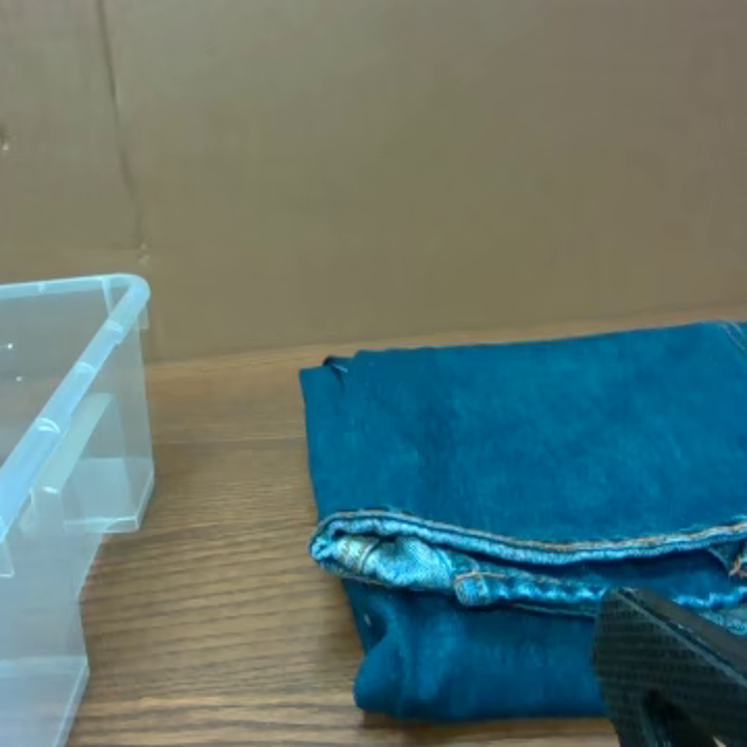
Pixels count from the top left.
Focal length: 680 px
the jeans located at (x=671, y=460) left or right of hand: right
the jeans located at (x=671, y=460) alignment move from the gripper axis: right 19 cm and down 11 cm
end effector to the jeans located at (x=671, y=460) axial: 21 cm
